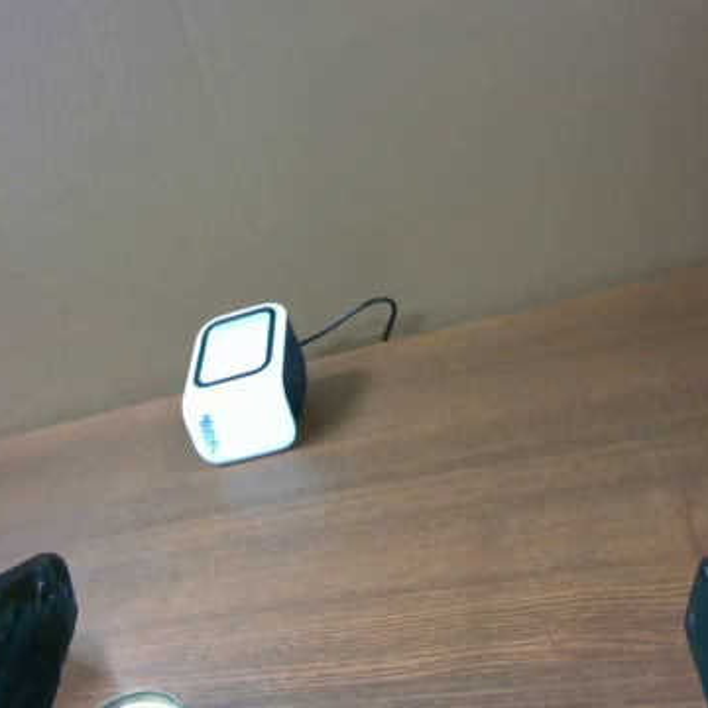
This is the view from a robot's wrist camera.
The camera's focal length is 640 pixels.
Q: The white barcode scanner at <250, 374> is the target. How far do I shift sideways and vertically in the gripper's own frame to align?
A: left: 10.8 cm / down: 15.8 cm
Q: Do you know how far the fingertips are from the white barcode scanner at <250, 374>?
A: 43.0 cm
